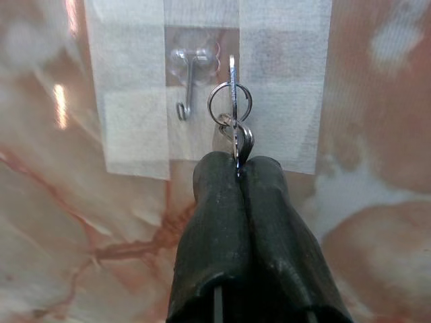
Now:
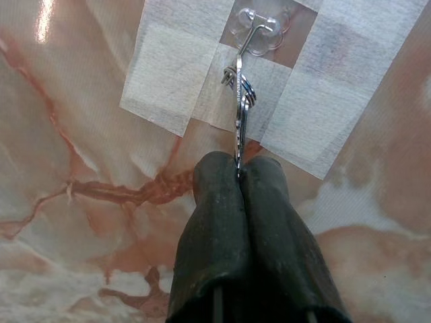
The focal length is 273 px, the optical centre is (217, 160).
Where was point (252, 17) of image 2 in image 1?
[182, 55]
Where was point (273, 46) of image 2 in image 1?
[213, 72]
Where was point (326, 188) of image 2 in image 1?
[321, 180]
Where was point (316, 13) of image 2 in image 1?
[238, 29]
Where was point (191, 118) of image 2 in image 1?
[170, 160]
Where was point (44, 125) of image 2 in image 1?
[54, 209]
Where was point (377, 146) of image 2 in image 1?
[352, 123]
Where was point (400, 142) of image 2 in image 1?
[373, 111]
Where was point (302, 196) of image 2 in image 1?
[302, 196]
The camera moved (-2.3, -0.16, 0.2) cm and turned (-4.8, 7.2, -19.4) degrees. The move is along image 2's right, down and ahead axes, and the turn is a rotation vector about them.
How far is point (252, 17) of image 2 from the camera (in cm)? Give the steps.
Same point in image 1: (182, 55)
Lens distortion: small
Corrected for the turn = (182, 55) rotated by (4.8, -7.2, 19.4) degrees = (188, 14)
Shift in x = 188 - 252 = -64 px
Pixels from centre = 188 - 217 = -29 px
Depth = (focal length * move right - pixels from centre * move ahead) / shift = (273 * (-2.3) - (-29) * 0.2) / (-64) = (-627.9 - (-5.8)) / (-64) = -622.1 / (-64) = 9.7 cm
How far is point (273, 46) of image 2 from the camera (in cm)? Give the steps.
Same point in image 1: (213, 72)
Lens distortion: small
Corrected for the turn = (213, 72) rotated by (4.8, -7.2, 19.4) degrees = (213, 44)
Shift in x = 213 - 273 = -60 px
Pixels from centre = 213 - 217 = -4 px
Depth = (focal length * move right - pixels from centre * move ahead) / shift = (273 * (-2.3) - (-4) * 0.2) / (-60) = (-627.9 - (-0.8)) / (-60) = -627.1 / (-60) = 10.5 cm
